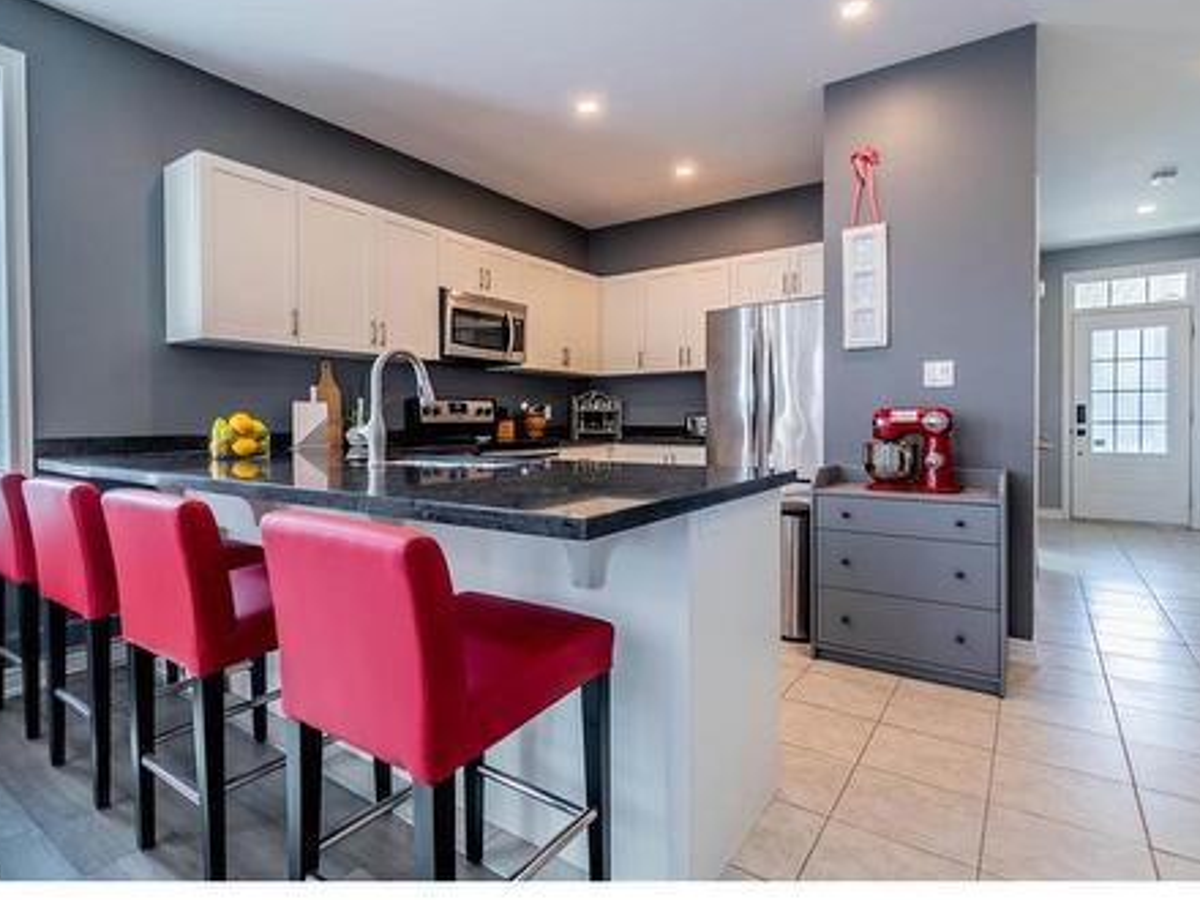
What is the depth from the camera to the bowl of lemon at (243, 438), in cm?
245.1
